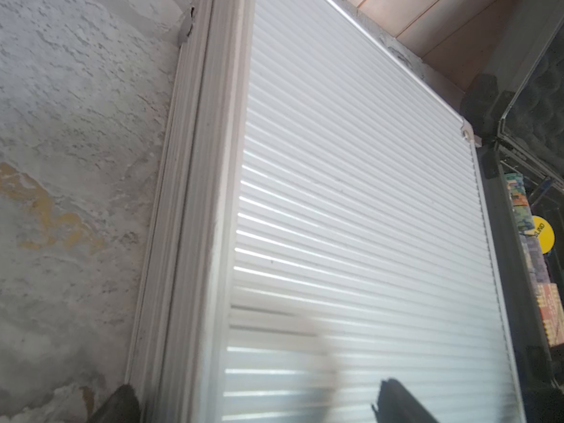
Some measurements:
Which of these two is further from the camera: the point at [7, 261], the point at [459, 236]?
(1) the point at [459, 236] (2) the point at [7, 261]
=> (1) the point at [459, 236]
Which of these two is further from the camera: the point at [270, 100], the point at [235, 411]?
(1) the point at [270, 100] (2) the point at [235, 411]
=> (1) the point at [270, 100]
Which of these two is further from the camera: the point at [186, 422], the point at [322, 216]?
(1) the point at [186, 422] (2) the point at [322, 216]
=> (2) the point at [322, 216]
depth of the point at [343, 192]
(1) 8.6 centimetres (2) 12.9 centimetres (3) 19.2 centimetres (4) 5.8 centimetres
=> (2) 12.9 centimetres
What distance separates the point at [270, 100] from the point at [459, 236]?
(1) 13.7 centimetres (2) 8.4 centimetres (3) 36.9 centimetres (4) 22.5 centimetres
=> (1) 13.7 centimetres
